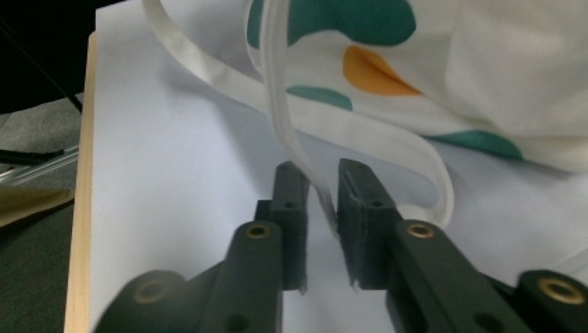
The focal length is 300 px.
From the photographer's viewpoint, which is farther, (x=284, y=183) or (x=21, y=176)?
(x=21, y=176)

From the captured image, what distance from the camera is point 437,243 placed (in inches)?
2.58

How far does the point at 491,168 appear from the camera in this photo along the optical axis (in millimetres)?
175

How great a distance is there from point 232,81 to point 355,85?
9.7cm

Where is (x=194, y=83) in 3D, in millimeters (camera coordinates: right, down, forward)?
(-88, -73, 270)

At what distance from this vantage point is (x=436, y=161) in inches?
6.78

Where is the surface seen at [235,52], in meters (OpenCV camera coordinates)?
(-0.057, -0.111, 0.293)

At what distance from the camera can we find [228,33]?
1.040 feet

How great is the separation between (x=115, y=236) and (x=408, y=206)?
0.175 m

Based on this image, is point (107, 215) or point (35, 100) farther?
point (35, 100)

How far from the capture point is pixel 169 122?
24.2 cm

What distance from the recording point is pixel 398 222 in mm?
74

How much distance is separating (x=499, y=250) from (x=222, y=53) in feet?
0.894

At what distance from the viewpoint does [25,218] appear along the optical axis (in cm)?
34.5

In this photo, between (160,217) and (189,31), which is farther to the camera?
(189,31)

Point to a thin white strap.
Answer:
[284, 118]

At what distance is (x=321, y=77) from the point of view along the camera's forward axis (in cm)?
22.2
